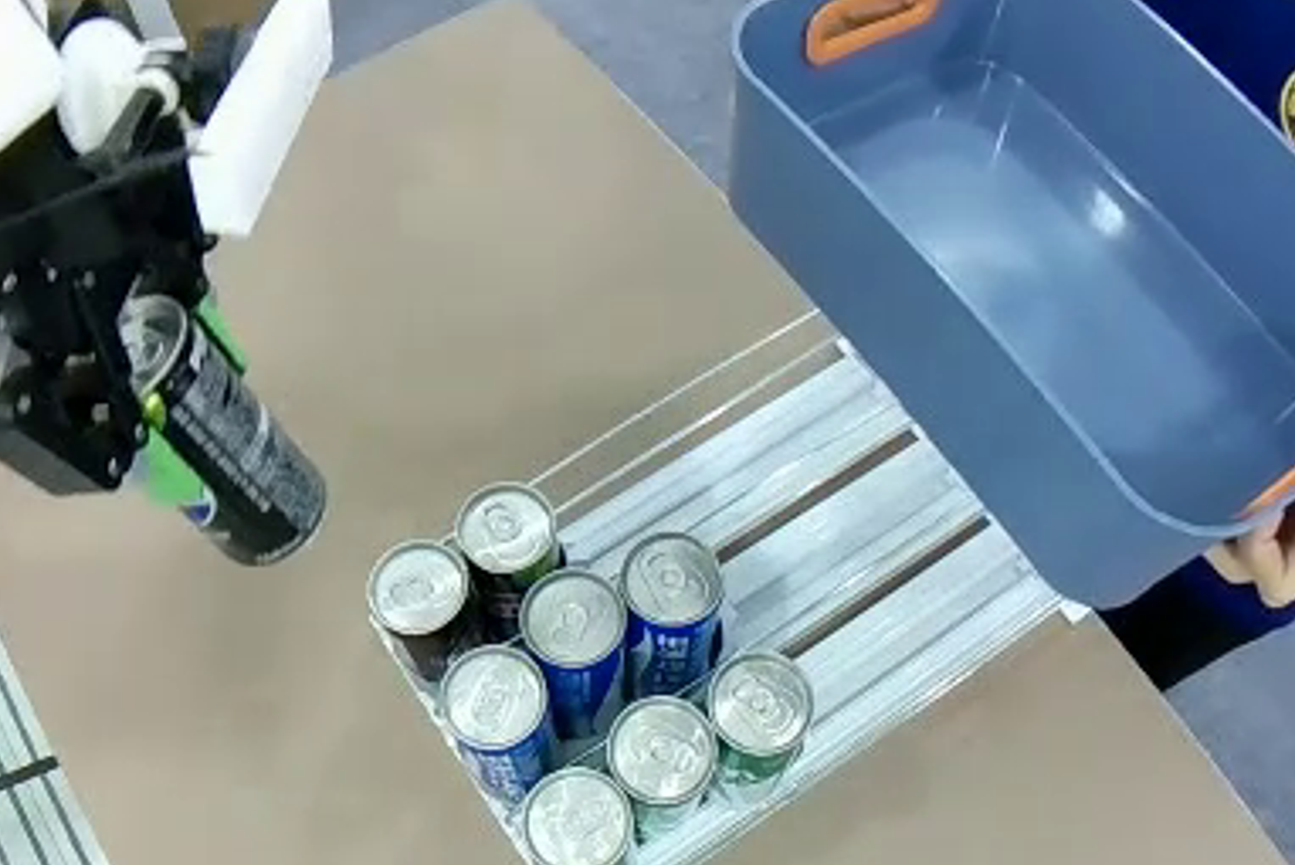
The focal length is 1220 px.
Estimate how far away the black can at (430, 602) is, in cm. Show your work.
Real size ≈ 4.8 cm
Edges: (391, 632), (467, 575)
Apparent size = √((467 − 391)² + (632 − 575)²) = 95 px
Depth = focal length × real size / apparent size = 1220 × 4.8 / 95 = 61.6 cm
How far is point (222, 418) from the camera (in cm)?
42.6
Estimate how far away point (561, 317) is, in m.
0.825
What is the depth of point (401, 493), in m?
0.780
